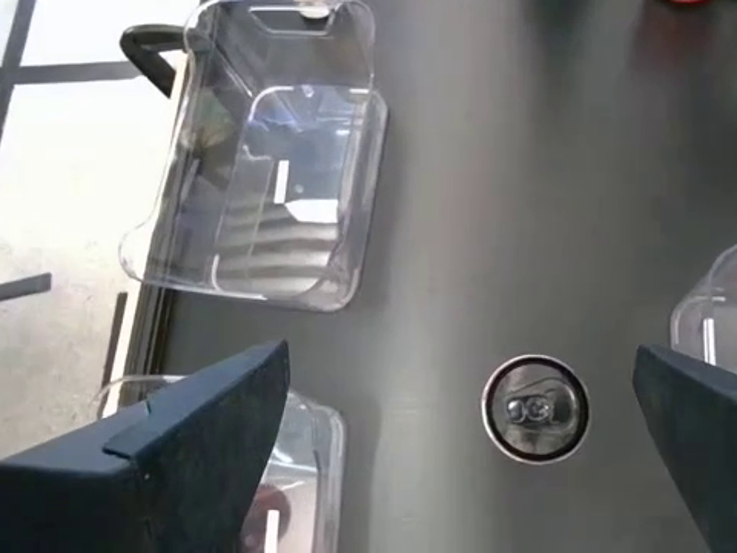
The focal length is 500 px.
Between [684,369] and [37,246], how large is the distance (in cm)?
185.7

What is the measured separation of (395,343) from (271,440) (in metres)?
0.344

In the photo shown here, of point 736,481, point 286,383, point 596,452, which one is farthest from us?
point 596,452

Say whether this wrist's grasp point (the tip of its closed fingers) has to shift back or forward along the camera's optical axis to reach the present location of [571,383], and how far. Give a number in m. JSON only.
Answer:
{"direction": "forward", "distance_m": 0.144}

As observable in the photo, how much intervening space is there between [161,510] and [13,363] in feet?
5.854

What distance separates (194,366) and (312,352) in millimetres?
116

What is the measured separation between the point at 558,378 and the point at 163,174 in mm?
439

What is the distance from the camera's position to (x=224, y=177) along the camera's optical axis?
1.707 ft

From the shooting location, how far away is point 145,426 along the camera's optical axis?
0.069 m

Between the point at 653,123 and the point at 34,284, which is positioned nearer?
the point at 653,123

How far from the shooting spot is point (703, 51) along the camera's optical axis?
434 millimetres

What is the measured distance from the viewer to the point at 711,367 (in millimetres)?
86

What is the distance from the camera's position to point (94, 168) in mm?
1627

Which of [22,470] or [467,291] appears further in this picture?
[467,291]

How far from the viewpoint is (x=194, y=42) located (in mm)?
470

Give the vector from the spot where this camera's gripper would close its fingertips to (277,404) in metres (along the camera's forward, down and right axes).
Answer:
(-0.007, 0.005, -0.039)

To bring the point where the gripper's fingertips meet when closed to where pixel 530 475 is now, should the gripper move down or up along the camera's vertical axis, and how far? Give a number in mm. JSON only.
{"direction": "down", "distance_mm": 139}

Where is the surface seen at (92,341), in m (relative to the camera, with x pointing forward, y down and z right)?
(1.483, 0.185, -0.775)

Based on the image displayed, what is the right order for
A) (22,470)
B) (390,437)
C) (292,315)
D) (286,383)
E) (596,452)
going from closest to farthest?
1. (22,470)
2. (286,383)
3. (596,452)
4. (390,437)
5. (292,315)

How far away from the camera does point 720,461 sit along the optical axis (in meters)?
0.075

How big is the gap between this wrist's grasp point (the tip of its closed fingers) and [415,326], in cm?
33.2

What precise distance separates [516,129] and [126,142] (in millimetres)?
1487

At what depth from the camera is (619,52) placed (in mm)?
454

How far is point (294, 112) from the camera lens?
1.705 ft

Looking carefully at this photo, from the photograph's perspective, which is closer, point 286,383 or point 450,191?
point 286,383

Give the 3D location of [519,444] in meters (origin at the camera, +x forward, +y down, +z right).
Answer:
(0.251, 0.088, 0.079)

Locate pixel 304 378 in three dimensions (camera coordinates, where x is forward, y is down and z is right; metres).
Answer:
(0.452, 0.091, -0.056)
